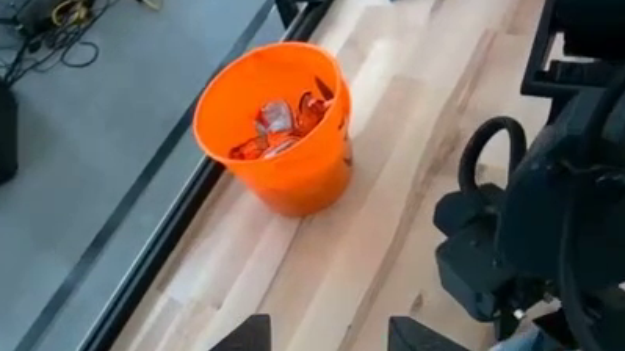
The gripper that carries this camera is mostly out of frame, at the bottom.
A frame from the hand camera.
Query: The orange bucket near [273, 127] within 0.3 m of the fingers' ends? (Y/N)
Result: N
